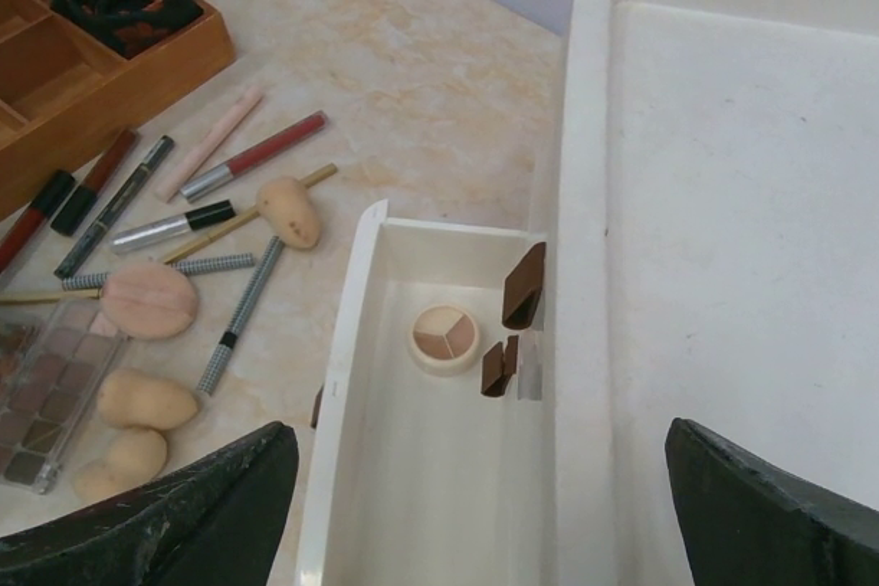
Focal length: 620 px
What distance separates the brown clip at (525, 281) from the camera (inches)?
roughly 9.3 in
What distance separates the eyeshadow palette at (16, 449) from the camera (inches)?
roughly 15.2 in
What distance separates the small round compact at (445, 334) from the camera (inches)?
roughly 16.9 in
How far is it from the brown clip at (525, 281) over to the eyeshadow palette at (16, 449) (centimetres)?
roughly 35.7 cm
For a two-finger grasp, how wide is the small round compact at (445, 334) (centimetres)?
roughly 4.9 cm
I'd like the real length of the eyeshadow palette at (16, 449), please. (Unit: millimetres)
roughly 120 mm
